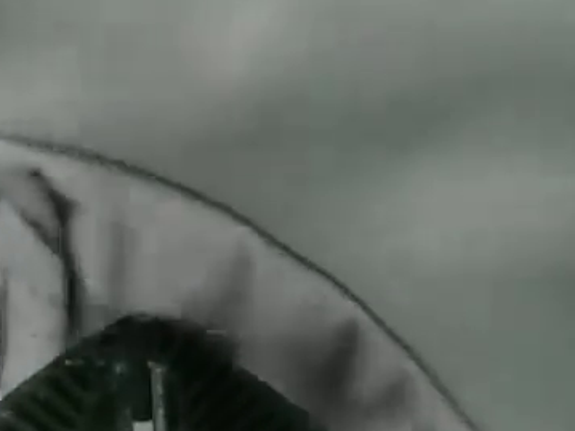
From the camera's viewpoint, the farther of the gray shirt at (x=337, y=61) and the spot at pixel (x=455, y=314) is the spot at pixel (x=455, y=314).
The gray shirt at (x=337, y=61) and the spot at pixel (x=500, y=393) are 6.4 centimeters apart.
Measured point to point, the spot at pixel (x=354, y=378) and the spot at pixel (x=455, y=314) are 2.0 centimeters apart.
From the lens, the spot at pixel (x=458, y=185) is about 10.7 centimeters away.
